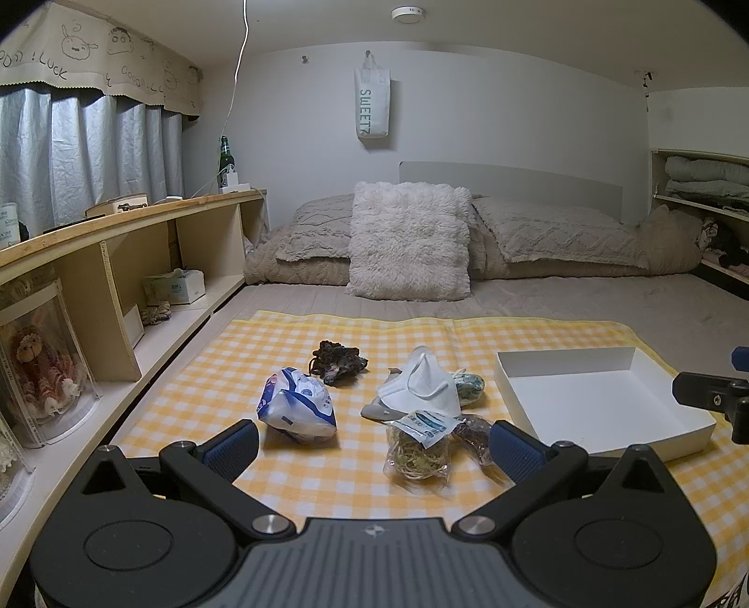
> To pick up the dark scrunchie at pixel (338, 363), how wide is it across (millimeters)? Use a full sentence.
The dark scrunchie at pixel (338, 363) is approximately 95 millimeters in width.
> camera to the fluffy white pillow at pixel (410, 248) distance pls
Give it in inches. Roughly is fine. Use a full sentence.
In this image, the depth of the fluffy white pillow at pixel (410, 248) is roughly 37 inches.
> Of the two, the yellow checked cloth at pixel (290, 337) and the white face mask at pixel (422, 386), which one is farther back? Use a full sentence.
Between the yellow checked cloth at pixel (290, 337) and the white face mask at pixel (422, 386), the object deeper in the scene is the yellow checked cloth.
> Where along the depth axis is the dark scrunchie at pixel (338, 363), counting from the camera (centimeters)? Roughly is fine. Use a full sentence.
The z-distance from the camera to the dark scrunchie at pixel (338, 363) is 59 centimeters.
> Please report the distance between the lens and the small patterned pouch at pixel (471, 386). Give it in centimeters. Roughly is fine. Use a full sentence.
The small patterned pouch at pixel (471, 386) appears at a camera distance of 50 centimeters.
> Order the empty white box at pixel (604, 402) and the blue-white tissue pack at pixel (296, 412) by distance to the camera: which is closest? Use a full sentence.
Between the empty white box at pixel (604, 402) and the blue-white tissue pack at pixel (296, 412), the lens is nearest to the blue-white tissue pack.
